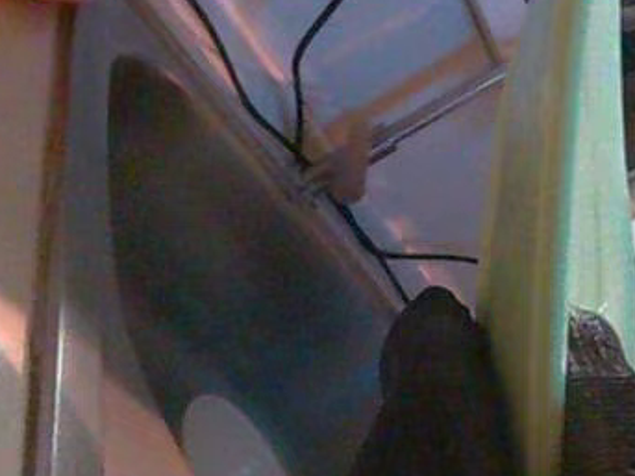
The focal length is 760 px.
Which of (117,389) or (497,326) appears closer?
(497,326)

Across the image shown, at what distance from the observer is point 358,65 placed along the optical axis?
63.6 centimetres

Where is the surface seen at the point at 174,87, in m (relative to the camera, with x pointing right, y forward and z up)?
(-0.087, 0.482, 0.092)

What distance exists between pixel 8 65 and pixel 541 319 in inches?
9.70

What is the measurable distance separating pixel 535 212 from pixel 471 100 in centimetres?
62.6

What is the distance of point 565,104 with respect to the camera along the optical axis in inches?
2.85

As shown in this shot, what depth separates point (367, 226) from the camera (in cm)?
77.1

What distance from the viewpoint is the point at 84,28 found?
0.347m

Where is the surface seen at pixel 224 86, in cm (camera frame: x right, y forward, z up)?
(-6.6, 56.7, 11.0)

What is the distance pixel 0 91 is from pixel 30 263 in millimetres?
70

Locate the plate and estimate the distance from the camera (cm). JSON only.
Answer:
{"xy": [548, 197], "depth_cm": 7.1}

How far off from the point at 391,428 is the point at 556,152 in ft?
0.101

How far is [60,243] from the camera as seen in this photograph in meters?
0.234

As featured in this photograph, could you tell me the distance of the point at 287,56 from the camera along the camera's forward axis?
2.016ft

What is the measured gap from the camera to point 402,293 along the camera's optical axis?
0.765 m

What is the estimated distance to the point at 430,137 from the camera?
2.346ft

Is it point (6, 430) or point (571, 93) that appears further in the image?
point (6, 430)
